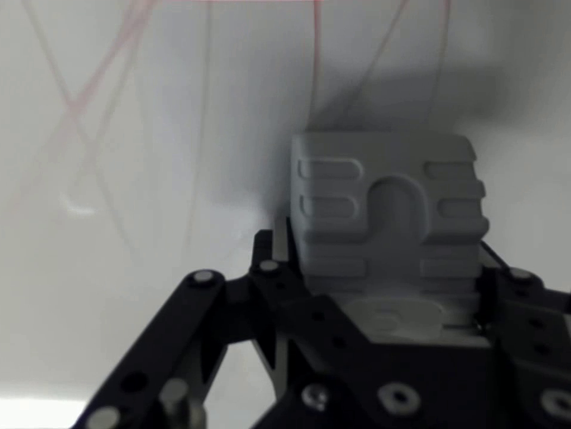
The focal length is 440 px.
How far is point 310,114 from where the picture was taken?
165 millimetres

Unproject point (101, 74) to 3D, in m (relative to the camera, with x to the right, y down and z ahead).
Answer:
(-0.060, -0.046, 0.139)

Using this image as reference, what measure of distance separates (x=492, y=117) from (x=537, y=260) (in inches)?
2.96

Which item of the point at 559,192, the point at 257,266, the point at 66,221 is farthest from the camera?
the point at 559,192

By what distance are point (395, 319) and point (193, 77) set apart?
10.2cm

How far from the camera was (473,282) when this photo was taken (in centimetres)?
13.4

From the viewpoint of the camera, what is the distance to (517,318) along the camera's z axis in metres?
0.103

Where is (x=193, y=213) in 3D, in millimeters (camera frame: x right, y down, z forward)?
(-36, 0, 165)

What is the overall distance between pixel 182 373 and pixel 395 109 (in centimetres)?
12.5

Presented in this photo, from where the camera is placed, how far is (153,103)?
14.7 centimetres

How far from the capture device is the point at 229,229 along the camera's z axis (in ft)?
0.568

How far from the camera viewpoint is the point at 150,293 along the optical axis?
0.582ft

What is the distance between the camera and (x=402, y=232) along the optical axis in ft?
0.439

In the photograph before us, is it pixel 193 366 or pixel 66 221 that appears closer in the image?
pixel 193 366

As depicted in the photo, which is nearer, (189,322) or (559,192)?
(189,322)

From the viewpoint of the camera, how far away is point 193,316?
10.8cm

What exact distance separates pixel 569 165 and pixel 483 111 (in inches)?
1.85

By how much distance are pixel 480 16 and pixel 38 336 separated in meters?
0.215

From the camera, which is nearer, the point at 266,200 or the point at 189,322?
the point at 189,322

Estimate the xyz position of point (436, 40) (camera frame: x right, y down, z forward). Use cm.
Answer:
(5.5, -6.4, 16.3)

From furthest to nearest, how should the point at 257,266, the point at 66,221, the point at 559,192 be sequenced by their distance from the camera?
1. the point at 559,192
2. the point at 66,221
3. the point at 257,266

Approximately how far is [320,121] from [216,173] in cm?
4.4

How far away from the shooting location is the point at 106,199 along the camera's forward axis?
15.7 cm
